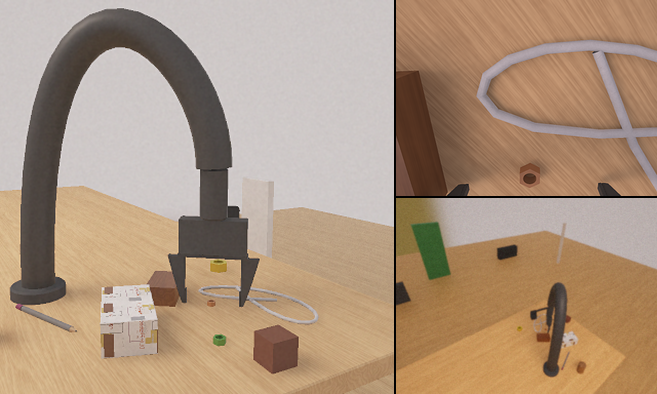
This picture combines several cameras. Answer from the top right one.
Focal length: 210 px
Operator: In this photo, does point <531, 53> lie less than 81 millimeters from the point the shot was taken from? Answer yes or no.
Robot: No
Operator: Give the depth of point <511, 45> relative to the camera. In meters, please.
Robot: It's about 0.115 meters away.
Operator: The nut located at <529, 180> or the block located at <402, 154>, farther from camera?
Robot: the nut
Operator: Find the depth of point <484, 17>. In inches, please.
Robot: Close to 4.4 inches.
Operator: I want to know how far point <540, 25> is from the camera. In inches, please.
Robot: The depth is 4.4 inches.
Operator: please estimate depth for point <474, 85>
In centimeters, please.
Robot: The depth is 12.3 centimeters.
